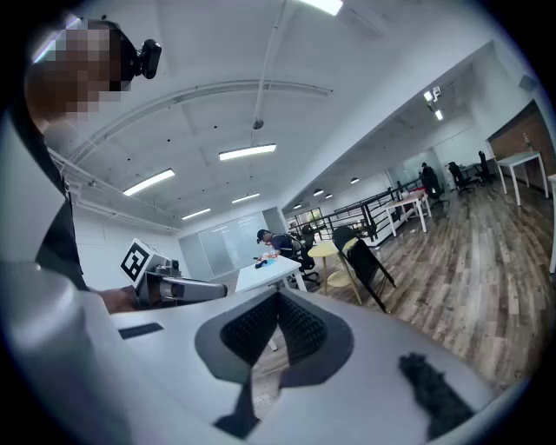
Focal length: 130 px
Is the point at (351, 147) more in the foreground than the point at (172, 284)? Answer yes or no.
No
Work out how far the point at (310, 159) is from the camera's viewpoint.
It's about 360 cm away.
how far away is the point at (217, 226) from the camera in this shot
Estimated at 579 cm.
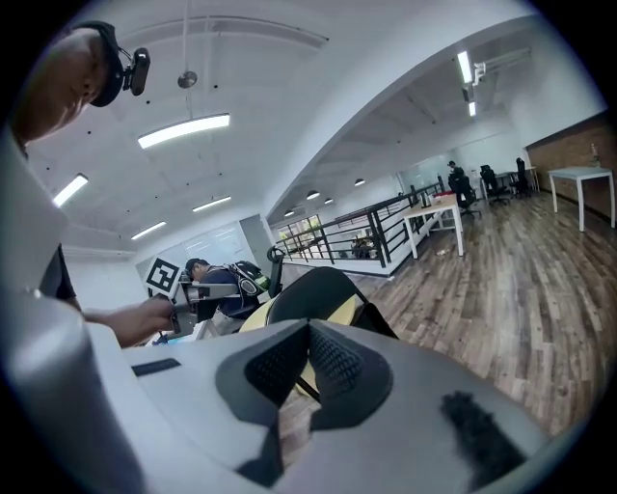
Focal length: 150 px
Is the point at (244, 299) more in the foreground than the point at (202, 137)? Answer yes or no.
Yes
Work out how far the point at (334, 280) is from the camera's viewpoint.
It's about 59 cm away.
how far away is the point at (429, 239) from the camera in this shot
Estimated at 245 cm.
